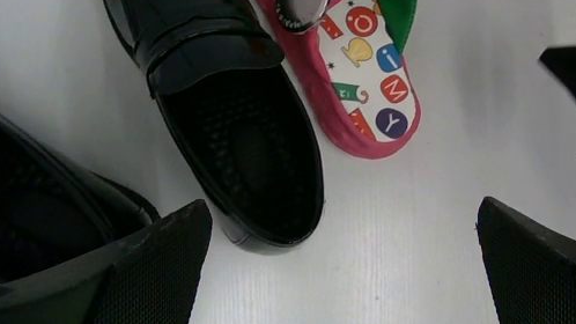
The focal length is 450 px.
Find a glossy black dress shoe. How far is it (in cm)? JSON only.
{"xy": [183, 17], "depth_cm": 28.3}
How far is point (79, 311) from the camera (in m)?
0.08
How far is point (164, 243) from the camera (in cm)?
11.2
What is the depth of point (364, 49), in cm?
36.1
